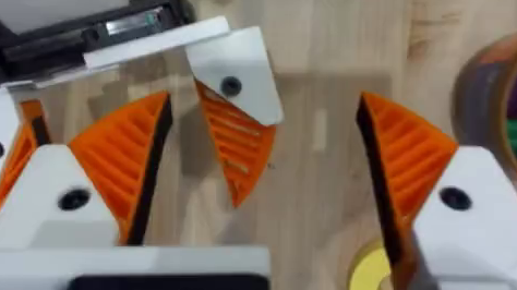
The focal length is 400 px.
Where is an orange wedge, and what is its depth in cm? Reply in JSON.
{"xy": [232, 152], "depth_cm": 22.3}
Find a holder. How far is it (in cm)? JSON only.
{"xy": [488, 103], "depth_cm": 30.0}
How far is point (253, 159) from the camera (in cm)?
22.3
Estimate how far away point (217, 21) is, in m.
0.20
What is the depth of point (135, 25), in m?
0.20
